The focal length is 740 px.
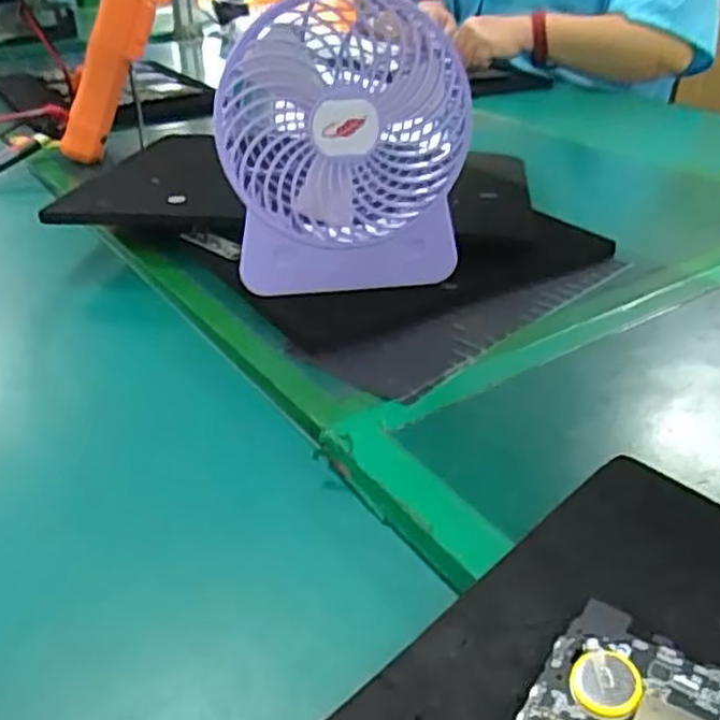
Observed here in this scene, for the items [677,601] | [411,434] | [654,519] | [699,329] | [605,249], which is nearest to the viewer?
[677,601]

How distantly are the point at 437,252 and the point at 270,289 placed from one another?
0.344 feet

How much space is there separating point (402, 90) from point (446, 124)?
31 millimetres

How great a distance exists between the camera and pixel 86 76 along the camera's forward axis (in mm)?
708

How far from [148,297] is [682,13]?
0.76m

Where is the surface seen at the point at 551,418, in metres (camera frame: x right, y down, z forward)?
(0.100, 0.030, 0.386)

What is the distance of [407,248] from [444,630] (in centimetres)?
25.1

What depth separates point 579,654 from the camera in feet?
0.76

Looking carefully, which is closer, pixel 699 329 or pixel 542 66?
pixel 699 329

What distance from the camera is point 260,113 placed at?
0.41 meters

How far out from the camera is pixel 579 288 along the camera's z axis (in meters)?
0.47

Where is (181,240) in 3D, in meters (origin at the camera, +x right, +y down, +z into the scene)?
(-0.129, -0.086, 0.534)

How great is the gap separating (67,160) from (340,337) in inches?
17.32

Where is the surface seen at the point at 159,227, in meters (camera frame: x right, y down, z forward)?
(-0.143, -0.095, 0.530)

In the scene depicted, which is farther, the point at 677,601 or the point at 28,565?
the point at 28,565

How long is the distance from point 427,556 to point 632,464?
0.295ft

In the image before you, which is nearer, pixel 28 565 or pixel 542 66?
pixel 28 565

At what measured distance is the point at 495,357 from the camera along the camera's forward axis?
40.3 cm

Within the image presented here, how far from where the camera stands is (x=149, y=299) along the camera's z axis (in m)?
0.51

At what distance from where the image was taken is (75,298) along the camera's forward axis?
527mm

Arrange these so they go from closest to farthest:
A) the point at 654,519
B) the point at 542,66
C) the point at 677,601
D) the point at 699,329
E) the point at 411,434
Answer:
the point at 677,601
the point at 654,519
the point at 411,434
the point at 699,329
the point at 542,66

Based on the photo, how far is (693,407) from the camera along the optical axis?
0.40 meters

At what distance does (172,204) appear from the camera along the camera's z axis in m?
0.53
